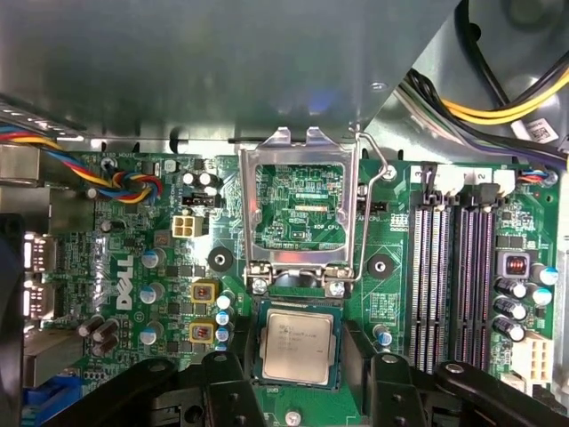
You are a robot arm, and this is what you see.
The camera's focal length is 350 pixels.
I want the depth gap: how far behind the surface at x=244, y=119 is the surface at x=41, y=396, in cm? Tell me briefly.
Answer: Estimated 2.1 centimeters.
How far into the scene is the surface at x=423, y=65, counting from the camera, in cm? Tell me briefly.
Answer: Roughly 17.1 centimeters from the viewpoint.
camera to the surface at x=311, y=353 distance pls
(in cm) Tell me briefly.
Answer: Somewhere near 15.9 centimeters.
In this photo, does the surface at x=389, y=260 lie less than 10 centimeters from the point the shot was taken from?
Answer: No
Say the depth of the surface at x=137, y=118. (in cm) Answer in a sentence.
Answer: The surface at x=137, y=118 sits about 13.9 centimeters away.
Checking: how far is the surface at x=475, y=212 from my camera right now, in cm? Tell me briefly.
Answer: Somewhere near 15.5 centimeters.
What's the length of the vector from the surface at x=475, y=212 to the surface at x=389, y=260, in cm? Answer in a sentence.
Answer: I get 4.3 centimeters.
